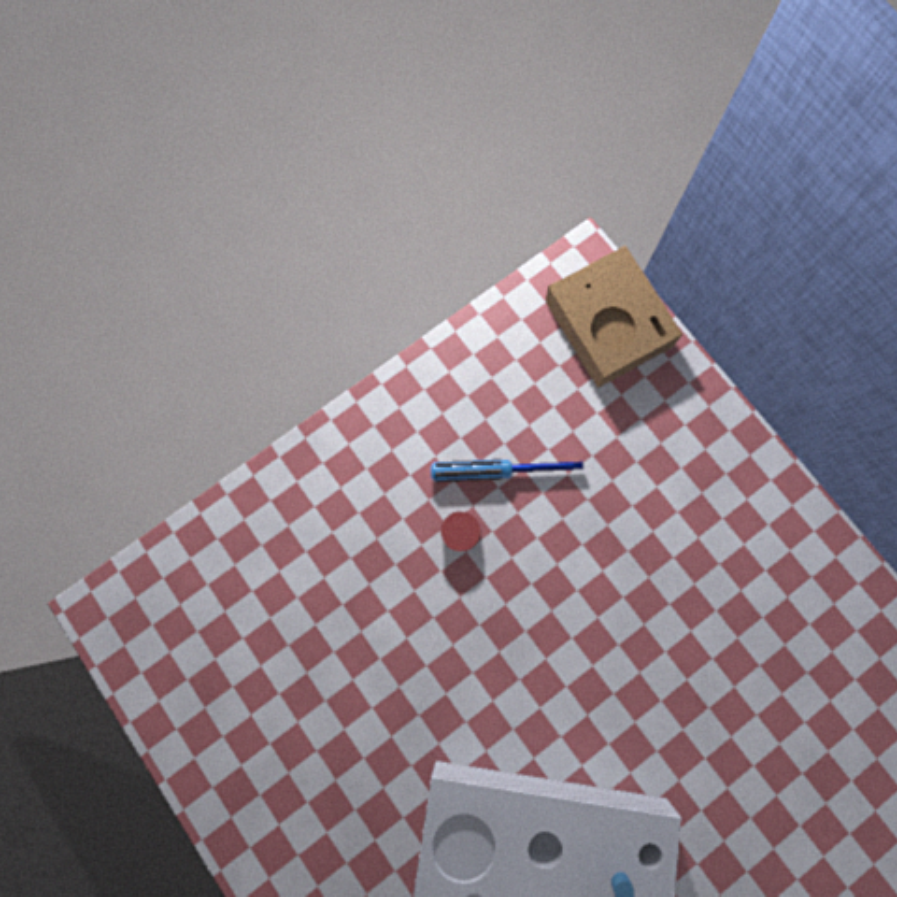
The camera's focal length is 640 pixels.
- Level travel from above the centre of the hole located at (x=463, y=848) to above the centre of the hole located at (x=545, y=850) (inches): 2.7
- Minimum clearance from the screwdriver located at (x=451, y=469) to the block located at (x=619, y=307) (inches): 3.1
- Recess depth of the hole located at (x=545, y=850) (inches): 1.1
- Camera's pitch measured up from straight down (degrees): 11
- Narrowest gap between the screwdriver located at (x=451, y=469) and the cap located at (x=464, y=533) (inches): 1.2
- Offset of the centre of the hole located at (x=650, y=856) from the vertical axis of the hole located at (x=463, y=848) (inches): 6.1
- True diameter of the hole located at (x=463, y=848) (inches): 2.1
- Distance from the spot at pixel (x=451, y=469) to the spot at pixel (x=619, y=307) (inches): 9.0
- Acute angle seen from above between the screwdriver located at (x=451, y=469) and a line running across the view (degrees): 2
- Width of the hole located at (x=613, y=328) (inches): 1.8
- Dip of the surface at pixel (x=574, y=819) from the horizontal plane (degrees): 0
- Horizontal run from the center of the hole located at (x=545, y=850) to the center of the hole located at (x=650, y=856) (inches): 3.4
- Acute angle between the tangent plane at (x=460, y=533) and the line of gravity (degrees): 90
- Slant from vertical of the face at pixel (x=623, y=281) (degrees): 90
